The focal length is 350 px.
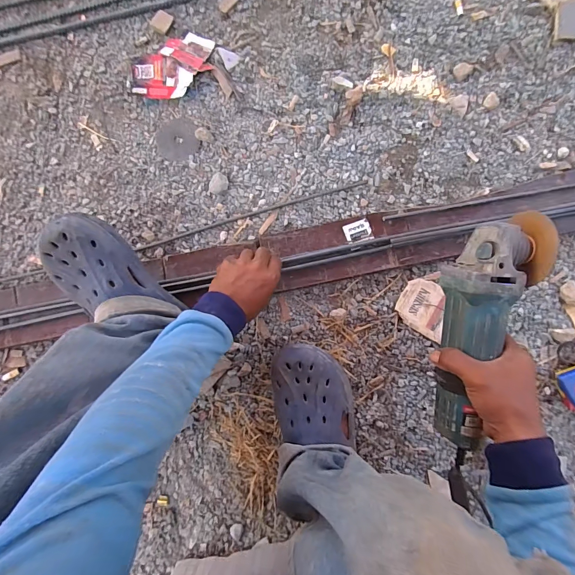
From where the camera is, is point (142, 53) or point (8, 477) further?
point (142, 53)

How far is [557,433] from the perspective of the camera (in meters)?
0.534

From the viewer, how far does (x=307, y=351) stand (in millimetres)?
495

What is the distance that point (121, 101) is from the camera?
22.94 inches

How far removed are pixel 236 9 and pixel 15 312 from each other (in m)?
0.626

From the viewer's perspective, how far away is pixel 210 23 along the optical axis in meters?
0.585

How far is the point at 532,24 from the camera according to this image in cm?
55.5

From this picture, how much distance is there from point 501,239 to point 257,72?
1.545 ft

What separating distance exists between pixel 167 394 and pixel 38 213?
46.8 centimetres

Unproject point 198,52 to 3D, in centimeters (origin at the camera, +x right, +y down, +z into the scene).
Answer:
(-15.2, -40.1, 57.4)

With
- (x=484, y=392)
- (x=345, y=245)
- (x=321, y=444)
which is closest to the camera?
(x=484, y=392)

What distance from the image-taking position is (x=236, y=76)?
0.573 m

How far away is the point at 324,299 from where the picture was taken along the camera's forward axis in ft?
1.812

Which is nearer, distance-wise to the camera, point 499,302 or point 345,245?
point 499,302

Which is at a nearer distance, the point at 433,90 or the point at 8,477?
the point at 8,477

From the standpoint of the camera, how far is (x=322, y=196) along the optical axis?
56.0 centimetres

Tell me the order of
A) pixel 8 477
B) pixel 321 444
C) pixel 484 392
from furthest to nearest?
pixel 321 444
pixel 484 392
pixel 8 477

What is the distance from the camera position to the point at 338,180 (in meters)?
0.561

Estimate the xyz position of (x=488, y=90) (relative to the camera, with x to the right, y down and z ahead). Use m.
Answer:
(0.331, -0.325, 0.557)

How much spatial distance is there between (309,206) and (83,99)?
1.426 ft

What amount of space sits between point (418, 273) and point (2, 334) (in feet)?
2.185

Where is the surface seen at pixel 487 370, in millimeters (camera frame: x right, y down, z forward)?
(199, 82, 348)

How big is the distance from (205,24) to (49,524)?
2.316 ft
